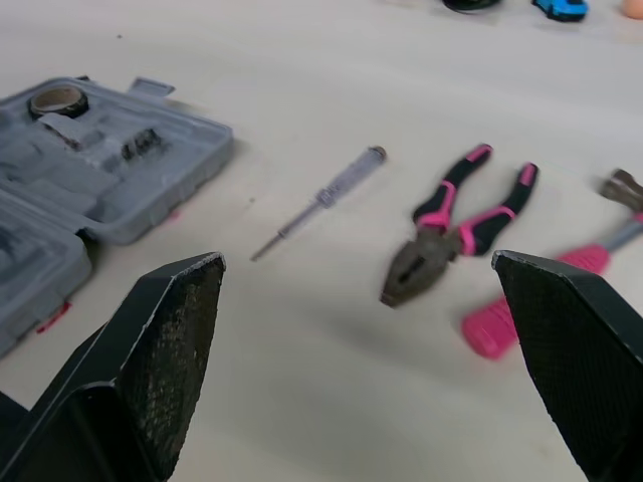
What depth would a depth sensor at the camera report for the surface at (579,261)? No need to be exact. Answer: I'd say 206 millimetres.
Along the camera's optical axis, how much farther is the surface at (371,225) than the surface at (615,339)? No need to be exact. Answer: 177 millimetres.
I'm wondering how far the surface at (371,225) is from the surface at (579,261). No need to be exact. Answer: Just about 115 millimetres.
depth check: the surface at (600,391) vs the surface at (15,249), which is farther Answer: The surface at (15,249) is deeper.
